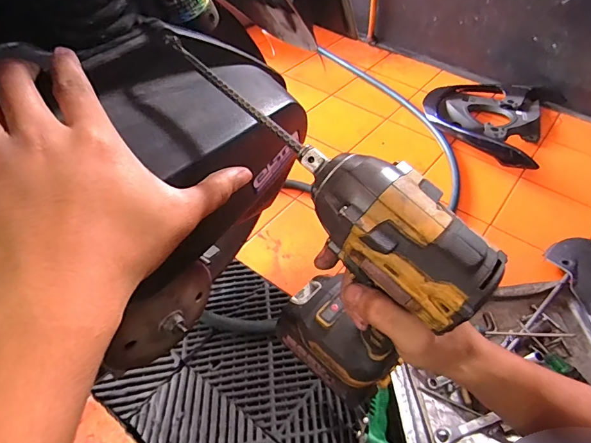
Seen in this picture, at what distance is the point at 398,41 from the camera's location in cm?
130.6

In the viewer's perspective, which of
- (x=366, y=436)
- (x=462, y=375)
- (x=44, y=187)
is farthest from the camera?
(x=366, y=436)

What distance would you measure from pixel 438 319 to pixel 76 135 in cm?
21.0

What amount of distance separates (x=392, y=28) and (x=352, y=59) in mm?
169

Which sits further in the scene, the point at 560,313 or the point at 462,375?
the point at 560,313

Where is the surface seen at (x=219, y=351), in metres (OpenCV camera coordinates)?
(-0.125, 0.223, 0.710)

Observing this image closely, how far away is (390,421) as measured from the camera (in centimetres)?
57.4

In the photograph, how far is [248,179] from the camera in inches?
11.32

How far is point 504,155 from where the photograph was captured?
0.91 metres

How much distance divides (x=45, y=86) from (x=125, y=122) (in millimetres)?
43

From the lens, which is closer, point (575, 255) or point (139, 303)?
point (139, 303)

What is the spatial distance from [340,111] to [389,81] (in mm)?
214

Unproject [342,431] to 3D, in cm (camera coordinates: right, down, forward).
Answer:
(7.4, 31.7, 59.9)

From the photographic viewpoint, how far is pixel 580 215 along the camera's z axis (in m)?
0.83

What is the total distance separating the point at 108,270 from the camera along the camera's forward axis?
0.21 metres

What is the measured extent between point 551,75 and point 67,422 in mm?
1279

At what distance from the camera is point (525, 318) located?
0.66 m

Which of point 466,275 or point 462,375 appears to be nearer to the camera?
point 466,275

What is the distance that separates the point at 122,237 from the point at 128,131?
85 mm

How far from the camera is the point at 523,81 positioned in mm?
1093

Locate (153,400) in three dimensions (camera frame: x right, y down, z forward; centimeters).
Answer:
(-21.4, 27.8, 66.3)

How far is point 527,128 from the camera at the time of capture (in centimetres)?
100.4

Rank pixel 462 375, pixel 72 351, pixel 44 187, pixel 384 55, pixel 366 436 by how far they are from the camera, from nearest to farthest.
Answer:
pixel 72 351
pixel 44 187
pixel 462 375
pixel 366 436
pixel 384 55
